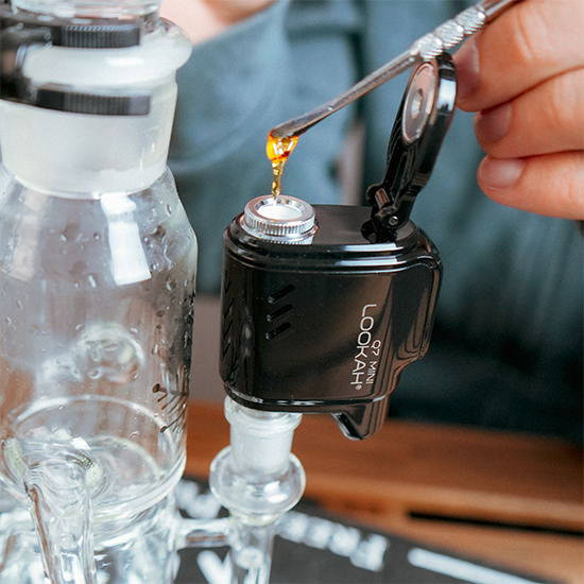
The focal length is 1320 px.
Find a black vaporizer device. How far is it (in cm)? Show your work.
Pixel: (339, 281)
Opposite edges: (272, 409), (450, 62)
Size in pixels = √((450 - 272)² + (409 - 62)²) = 390 px
True size ≈ 9.1 cm
Distance from the camera = focal length × true size / size in pixels = 1320 × 9.1 / 390 = 30.8 cm
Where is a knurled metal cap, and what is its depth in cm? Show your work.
Pixel: (279, 219)
Opposite edges: (243, 215), (315, 223)
Size in pixels = √((315 - 243)² + (223 - 215)²) = 72 px
True size ≈ 1.7 cm
Distance from the camera = focal length × true size / size in pixels = 1320 × 1.7 / 72 = 31.2 cm
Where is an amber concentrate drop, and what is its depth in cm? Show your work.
Pixel: (279, 157)
Opposite edges: (273, 195), (281, 138)
Size in pixels = √((281 - 273)² + (195 - 138)²) = 58 px
True size ≈ 1.5 cm
Distance from the camera = focal length × true size / size in pixels = 1320 × 1.5 / 58 = 34.1 cm
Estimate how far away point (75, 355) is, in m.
0.337
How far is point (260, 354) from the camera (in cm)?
31.0
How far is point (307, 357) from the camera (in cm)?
31.0
